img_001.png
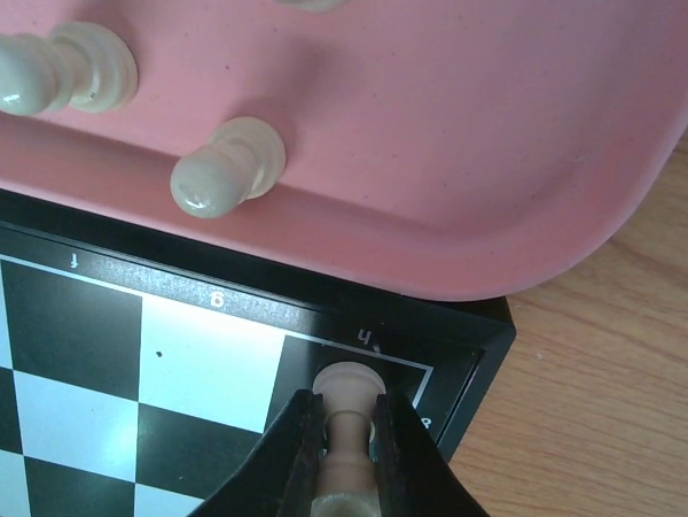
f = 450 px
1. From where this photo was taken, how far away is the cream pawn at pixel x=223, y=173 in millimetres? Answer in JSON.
{"result_mm": 72}
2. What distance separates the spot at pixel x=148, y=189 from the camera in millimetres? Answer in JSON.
{"result_mm": 92}
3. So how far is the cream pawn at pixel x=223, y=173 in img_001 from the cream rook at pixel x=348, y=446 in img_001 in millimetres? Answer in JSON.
{"result_mm": 55}
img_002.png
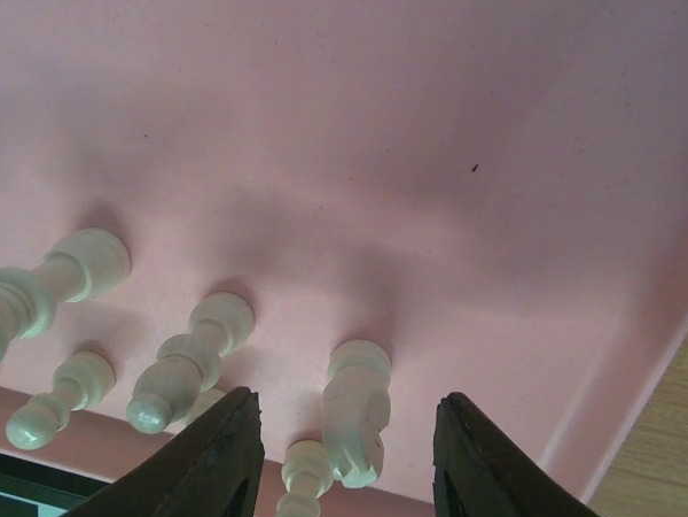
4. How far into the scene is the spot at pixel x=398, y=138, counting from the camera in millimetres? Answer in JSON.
{"result_mm": 102}
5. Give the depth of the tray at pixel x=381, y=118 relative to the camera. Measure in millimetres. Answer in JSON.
{"result_mm": 102}
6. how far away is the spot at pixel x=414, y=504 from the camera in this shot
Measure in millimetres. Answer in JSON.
{"result_mm": 138}
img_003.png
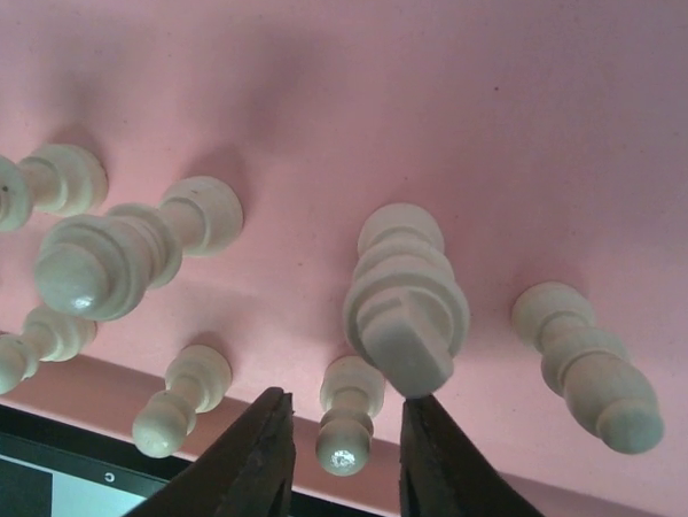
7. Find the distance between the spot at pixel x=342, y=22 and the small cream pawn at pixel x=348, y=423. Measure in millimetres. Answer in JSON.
{"result_mm": 81}
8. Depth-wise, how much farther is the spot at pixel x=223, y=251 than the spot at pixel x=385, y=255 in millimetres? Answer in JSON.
{"result_mm": 38}
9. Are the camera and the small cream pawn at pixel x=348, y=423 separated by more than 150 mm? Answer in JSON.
{"result": false}
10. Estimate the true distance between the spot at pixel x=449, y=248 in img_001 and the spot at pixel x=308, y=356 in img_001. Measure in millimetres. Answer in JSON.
{"result_mm": 39}
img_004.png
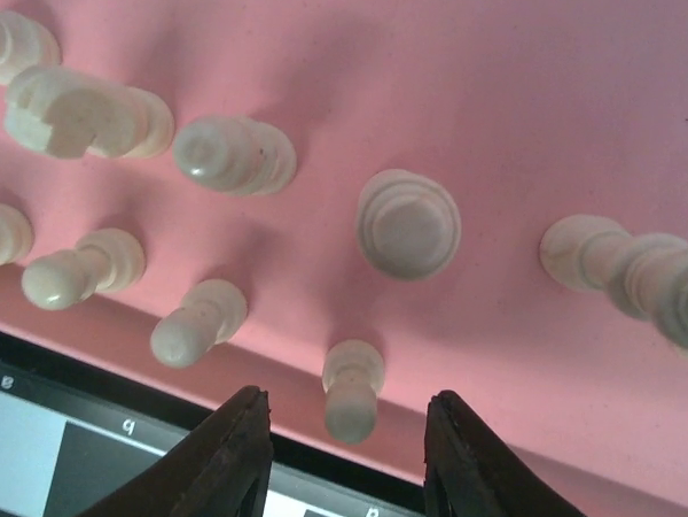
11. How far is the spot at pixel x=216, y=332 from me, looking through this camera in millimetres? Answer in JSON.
{"result_mm": 100}
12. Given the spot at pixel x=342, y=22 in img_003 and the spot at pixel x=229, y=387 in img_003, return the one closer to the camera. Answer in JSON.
{"result": "spot at pixel x=342, y=22 in img_003"}
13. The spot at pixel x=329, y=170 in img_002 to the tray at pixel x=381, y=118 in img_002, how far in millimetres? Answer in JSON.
{"result_mm": 17}
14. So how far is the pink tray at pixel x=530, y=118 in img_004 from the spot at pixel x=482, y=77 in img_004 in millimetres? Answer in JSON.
{"result_mm": 14}
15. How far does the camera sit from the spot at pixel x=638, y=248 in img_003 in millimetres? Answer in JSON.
{"result_mm": 96}
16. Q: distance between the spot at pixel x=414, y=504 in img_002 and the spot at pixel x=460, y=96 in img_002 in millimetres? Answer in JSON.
{"result_mm": 118}
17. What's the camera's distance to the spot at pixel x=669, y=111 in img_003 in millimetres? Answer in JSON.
{"result_mm": 87}
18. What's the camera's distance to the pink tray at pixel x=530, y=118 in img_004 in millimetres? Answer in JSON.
{"result_mm": 102}
